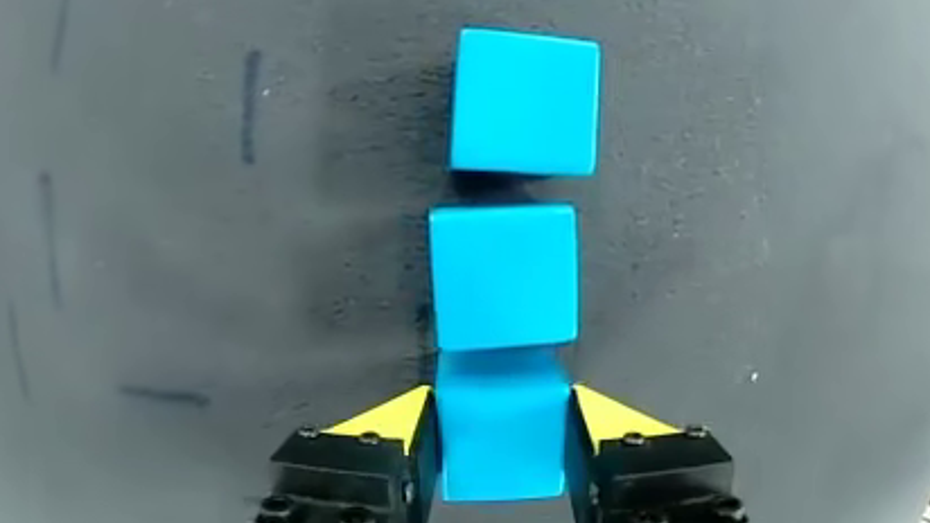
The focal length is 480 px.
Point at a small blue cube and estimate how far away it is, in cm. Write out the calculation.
Location: (527, 89)
Edge pixels: (454, 98), (596, 107)
Size in pixels = sqrt((596 - 454)^2 + (107 - 98)^2) = 142 px
Real size: about 3.0 cm
Distance from the camera = focal length * real size / size in pixels = 480 * 3.0 / 142 = 10.1 cm
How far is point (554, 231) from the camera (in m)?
0.10
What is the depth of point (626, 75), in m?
0.13
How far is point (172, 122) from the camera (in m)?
0.11
